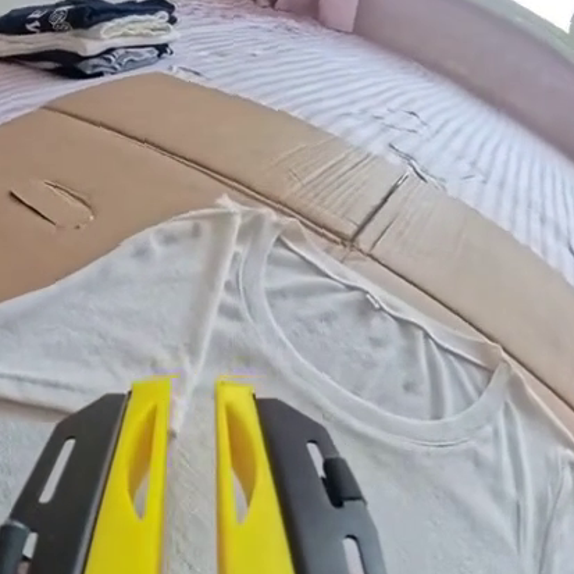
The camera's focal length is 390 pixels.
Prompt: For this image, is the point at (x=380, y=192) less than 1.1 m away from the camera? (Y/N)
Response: Y.

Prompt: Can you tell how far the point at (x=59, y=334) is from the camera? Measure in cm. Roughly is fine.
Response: I'd say 27 cm.

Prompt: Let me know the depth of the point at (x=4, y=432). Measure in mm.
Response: It's about 202 mm away.

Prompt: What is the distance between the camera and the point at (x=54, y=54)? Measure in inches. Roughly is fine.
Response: I'd say 29 in.

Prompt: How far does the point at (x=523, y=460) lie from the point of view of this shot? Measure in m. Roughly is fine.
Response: I'd estimate 0.33 m.

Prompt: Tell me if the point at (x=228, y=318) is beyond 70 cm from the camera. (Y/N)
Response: N.

